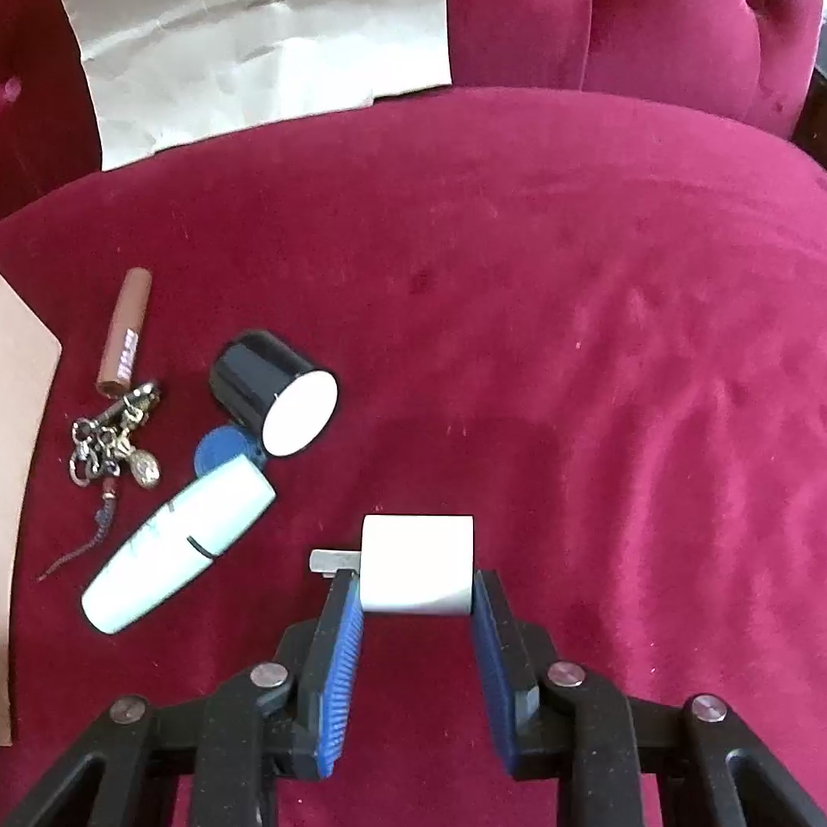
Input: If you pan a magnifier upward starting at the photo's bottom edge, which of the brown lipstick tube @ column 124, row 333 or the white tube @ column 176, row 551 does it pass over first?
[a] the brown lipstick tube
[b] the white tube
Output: b
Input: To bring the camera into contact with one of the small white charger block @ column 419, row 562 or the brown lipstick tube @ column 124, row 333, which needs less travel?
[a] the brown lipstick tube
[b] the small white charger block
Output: b
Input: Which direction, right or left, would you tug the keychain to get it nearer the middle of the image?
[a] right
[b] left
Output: a
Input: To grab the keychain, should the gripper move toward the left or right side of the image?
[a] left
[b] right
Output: a
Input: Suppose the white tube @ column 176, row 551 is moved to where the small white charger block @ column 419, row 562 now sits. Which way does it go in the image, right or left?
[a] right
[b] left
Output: a
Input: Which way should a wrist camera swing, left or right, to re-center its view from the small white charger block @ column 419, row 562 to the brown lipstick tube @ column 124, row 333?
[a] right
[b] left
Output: b
